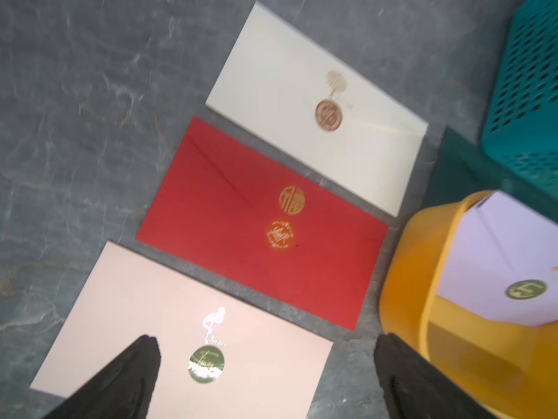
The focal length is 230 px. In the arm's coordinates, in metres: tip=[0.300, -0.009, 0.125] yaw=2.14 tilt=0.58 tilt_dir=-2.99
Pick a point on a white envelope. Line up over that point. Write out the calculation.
White envelope: at (278, 74)
Going straight down, the gripper lands at: (231, 279)
Gap right in the picture: about 0.045 m
Gap up in the picture: about 0.181 m
Picture right, in the arm's axes = (cos(yaw), sin(yaw)) = (cos(2.14), sin(2.14)) = (-0.539, 0.842)
Picture up, in the arm's axes = (-sin(yaw), cos(yaw)) = (-0.842, -0.539)
Move = gap right * picture right + gap up * picture up = 0.045 * (-0.539, 0.842) + 0.181 * (-0.842, -0.539) = (-0.177, -0.060) m
Goal = tip + move = (0.300, -0.009) + (-0.177, -0.060) = (0.123, -0.069) m
Length of the move = sqrt((-0.177)^2 + (-0.060)^2) = 0.187 m
Lined up to begin with (within 0.02 m)? 0.187 >= 0.02, so no
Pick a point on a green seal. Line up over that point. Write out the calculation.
Green seal: at (206, 361)
Going straight down, the gripper lands at: (231, 279)
Gap right in the picture: about -0.020 m
Gap up in the picture: about -0.065 m
Picture right, in the arm's axes = (cos(yaw), sin(yaw)) = (cos(2.14), sin(2.14)) = (-0.539, 0.842)
Picture up, in the arm's axes = (-sin(yaw), cos(yaw)) = (-0.842, -0.539)
Move = gap right * picture right + gap up * picture up = -0.020 * (-0.539, 0.842) + (-0.065) * (-0.842, -0.539) = (0.066, 0.018) m
Goal = tip + move = (0.300, -0.009) + (0.066, 0.018) = (0.366, 0.009) m
Length of the move = sqrt(0.066^2 + 0.018^2) = 0.068 m
Lined up to begin with (within 0.02 m)? 0.068 >= 0.02, so no
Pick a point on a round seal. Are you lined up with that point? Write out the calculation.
Round seal: at (327, 112)
Going straight down, the gripper lands at: (231, 279)
Gap right in the picture: about 0.096 m
Gap up in the picture: about 0.152 m
Picture right, in the arm's axes = (cos(yaw), sin(yaw)) = (cos(2.14), sin(2.14)) = (-0.539, 0.842)
Picture up, in the arm's axes = (-sin(yaw), cos(yaw)) = (-0.842, -0.539)
Move = gap right * picture right + gap up * picture up = 0.096 * (-0.539, 0.842) + 0.152 * (-0.842, -0.539) = (-0.180, -0.001) m
Goal = tip + move = (0.300, -0.009) + (-0.180, -0.001) = (0.120, -0.010) m
Length of the move = sqrt((-0.180)^2 + (-0.001)^2) = 0.180 m
Lined up (within 0.02 m)? 0.180 >= 0.02, so no
